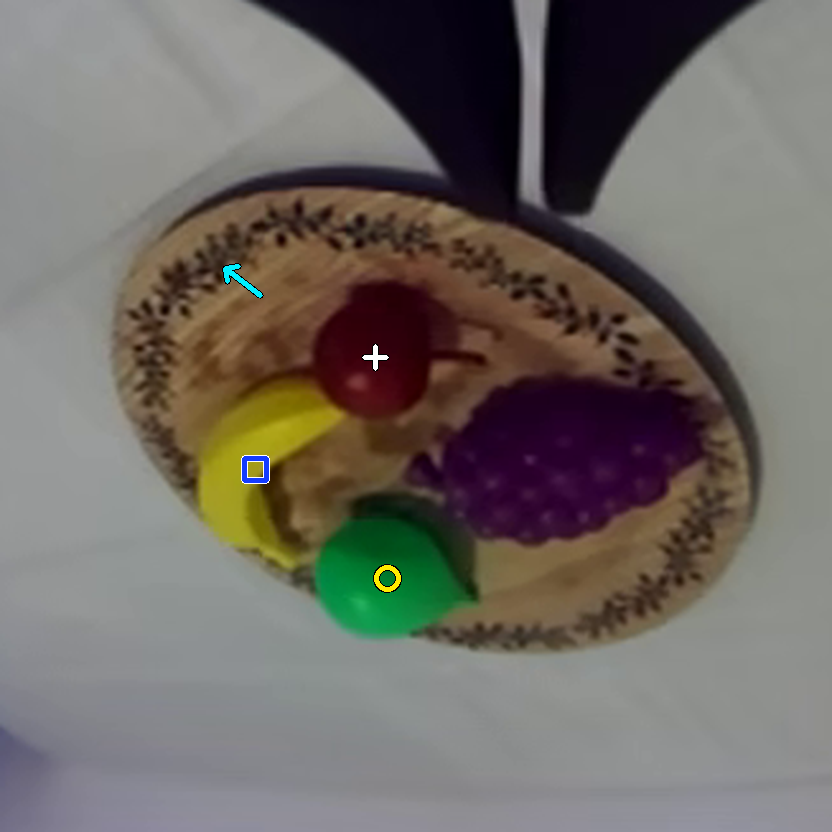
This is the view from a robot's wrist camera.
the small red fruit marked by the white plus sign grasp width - 4.9 cm
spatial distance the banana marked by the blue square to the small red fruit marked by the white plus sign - 11.9 cm
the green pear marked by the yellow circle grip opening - 7.3 cm
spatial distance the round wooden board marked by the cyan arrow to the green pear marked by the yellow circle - 18.1 cm
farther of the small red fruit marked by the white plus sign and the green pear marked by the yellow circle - the green pear
